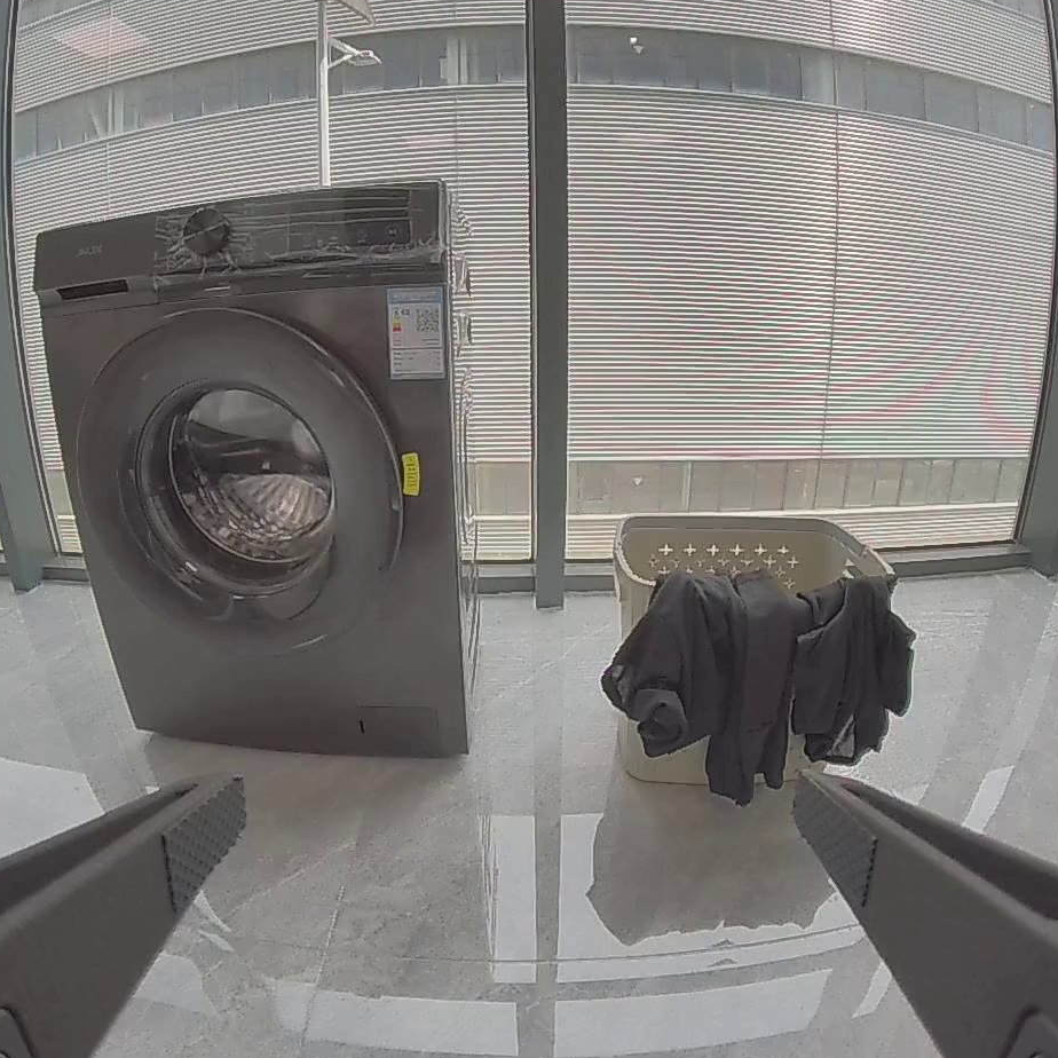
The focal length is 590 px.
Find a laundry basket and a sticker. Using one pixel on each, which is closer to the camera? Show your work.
Laundry basket: at (804, 549), depth ≈ 92.5 cm
Sticker: at (415, 310), depth ≈ 68.7 cm
Compare the depths: 68.7 < 92.5
Closer to the camera: sticker
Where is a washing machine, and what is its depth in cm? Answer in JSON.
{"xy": [254, 365], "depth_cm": 69.4}
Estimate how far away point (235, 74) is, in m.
1.169
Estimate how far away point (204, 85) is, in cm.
117.5
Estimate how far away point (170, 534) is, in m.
0.792
